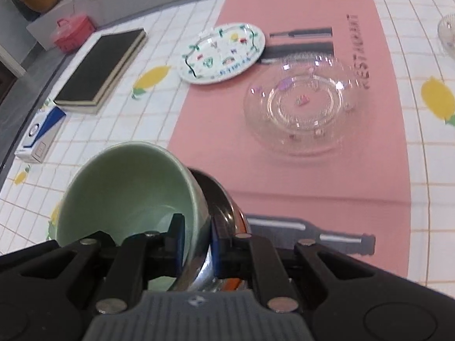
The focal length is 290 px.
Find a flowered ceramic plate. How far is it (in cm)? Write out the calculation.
Position in the image: (223, 52)
Endpoints: (178, 71), (264, 35)
Apparent span = √((264 - 178)² + (71 - 35)²) = 93 px
Physical span ≈ 14.7 cm
Depth = focal length · physical span / apparent span = 290 · 14.7 / 93 = 45.8 cm
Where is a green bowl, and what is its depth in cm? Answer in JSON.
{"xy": [129, 191], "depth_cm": 17.2}
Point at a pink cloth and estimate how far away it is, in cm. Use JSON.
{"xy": [355, 189], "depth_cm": 25.7}
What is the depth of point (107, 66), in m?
0.548
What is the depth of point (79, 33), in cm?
177.7
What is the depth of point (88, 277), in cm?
7.5
